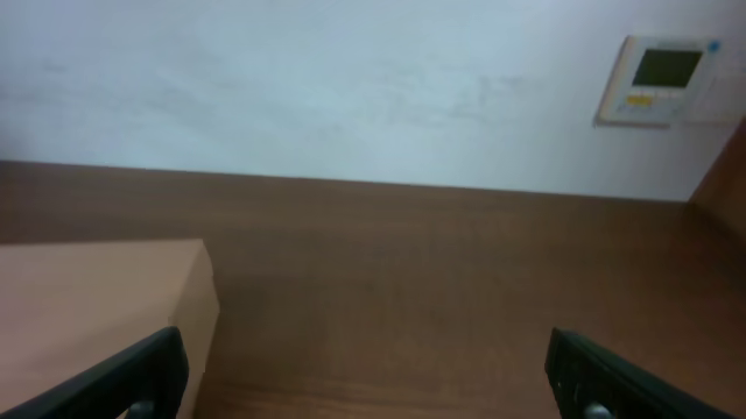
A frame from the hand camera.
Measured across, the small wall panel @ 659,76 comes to 0.15 m.
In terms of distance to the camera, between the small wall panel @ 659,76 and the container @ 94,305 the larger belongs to the small wall panel.
